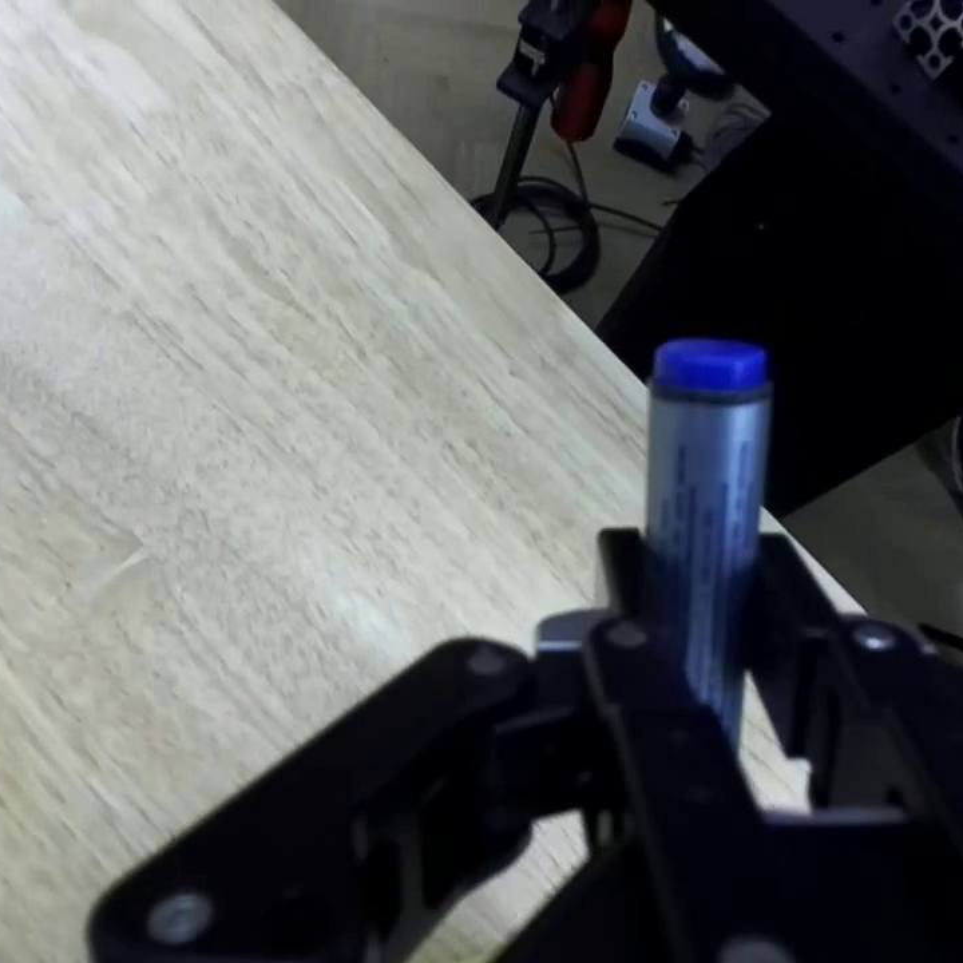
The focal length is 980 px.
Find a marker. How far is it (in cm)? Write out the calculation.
Position in the image: (710, 392)
Edges: (645, 538), (757, 544)
Size in pixels = √((757 - 645)² + (544 - 538)²) = 112 px
Actual size ≈ 1.8 cm
Distance from the camera = focal length · actual size / size in pixels = 980 · 1.8 / 112 = 15.8 cm
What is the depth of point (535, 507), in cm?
37.9
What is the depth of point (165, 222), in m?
0.379
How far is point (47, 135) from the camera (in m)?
0.379
